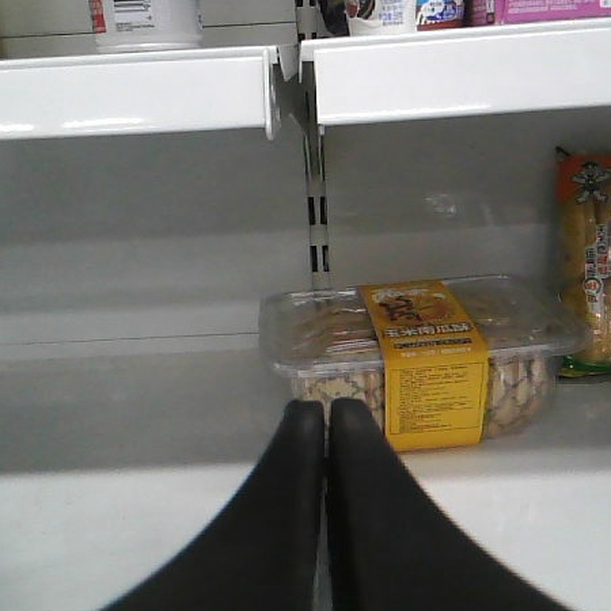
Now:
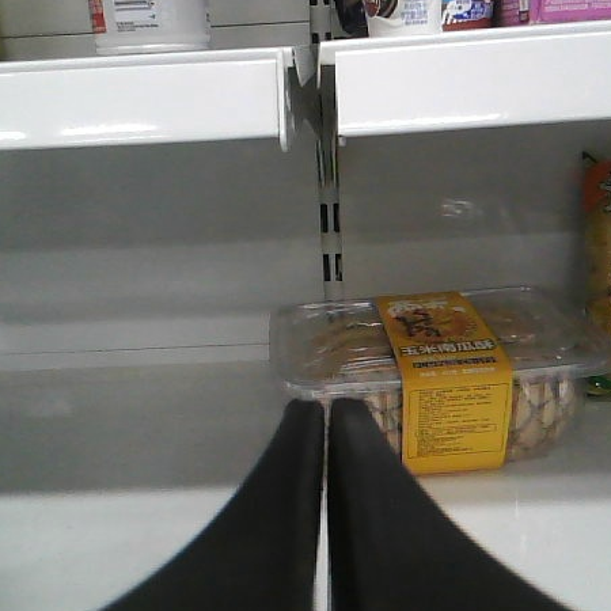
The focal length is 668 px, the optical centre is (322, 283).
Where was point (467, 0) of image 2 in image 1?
[440, 3]
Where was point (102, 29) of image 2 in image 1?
[102, 29]
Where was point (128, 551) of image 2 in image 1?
[126, 523]
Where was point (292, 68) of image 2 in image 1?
[277, 65]
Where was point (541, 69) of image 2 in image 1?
[497, 65]
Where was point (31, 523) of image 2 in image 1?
[33, 499]
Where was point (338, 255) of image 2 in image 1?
[325, 247]
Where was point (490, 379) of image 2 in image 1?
[467, 359]
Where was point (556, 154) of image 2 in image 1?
[531, 148]
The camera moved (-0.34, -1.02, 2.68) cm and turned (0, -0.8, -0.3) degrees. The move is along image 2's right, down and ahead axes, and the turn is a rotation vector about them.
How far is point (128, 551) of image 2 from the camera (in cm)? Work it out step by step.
Match in image 1: (126, 523)
Lens distortion: small
Without the rotation = (126, 523) rotated by (0, 0.8, 0.3) degrees = (135, 521)
Parallax in y = 521 - 551 = -30 px
Pixels from centre = 521 - 283 = 238 px
Depth = (focal length * move down - pixels from centre * move ahead) / parallax = (668 * (-1.02) - 238 * 2.68) / (-30) = (-681.36 - 637.84) / (-30) = -1319.2 / (-30) = 44.0 cm
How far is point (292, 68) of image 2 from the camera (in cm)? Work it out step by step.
Match in image 1: (277, 65)
Lens distortion: small
Without the rotation = (277, 65) rotated by (0, 0.8, 0.3) degrees = (288, 65)
Parallax in x = 288 - 292 = -4 px, too small to triangulate
Depth: about 24.9 cm
